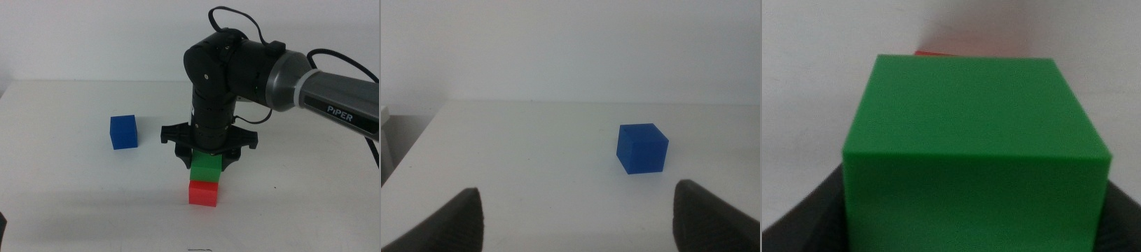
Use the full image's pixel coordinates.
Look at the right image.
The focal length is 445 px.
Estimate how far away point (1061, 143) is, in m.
0.10
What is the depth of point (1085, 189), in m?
0.10
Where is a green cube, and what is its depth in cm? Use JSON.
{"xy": [976, 147], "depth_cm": 9.5}
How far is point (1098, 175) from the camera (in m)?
0.10
